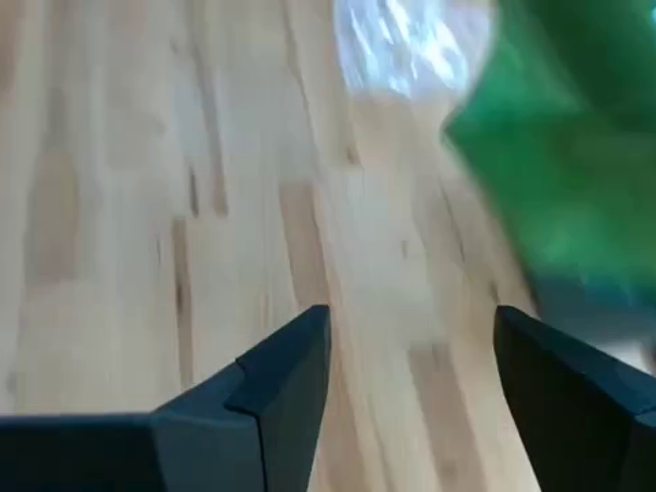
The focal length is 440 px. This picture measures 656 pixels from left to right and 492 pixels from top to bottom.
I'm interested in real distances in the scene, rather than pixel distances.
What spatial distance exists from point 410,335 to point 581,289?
15.7cm

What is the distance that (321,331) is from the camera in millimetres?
91

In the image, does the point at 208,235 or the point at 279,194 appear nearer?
the point at 208,235

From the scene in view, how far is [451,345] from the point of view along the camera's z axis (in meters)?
0.381

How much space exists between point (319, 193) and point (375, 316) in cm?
12.1

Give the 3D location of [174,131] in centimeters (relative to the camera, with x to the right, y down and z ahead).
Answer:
(-12.6, -9.4, 38.1)

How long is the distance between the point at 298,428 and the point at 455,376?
12.75 inches

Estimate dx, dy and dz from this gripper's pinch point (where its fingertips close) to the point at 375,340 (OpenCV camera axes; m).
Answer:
(0.017, 0.059, 0.253)

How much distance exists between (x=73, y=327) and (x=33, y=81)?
0.197m

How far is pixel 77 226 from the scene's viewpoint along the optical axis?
0.326m

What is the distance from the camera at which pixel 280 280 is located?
356mm

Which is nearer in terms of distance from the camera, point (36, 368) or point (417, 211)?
point (36, 368)

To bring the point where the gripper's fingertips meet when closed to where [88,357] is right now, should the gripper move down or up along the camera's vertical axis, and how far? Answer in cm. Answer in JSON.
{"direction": "down", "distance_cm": 5.1}

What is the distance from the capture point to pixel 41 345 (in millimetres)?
289

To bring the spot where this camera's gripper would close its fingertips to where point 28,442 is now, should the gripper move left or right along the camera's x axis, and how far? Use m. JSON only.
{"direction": "left", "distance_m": 0.046}

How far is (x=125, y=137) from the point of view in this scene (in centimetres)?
36.5

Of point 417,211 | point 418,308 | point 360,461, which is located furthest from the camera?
point 417,211

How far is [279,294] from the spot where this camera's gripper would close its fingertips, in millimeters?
251

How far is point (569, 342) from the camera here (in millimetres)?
78

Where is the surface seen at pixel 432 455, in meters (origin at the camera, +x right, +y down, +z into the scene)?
(0.081, 0.163, 0.336)

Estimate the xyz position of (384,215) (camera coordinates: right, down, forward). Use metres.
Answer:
(0.055, -0.029, 0.417)

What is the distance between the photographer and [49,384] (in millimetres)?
282

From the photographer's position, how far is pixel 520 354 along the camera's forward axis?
8.6 cm

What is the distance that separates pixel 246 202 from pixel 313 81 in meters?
0.165

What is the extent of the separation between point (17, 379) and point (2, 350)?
0.020m

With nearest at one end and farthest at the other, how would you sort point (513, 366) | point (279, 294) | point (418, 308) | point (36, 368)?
point (513, 366) < point (36, 368) < point (279, 294) < point (418, 308)

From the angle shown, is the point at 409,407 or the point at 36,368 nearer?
the point at 36,368
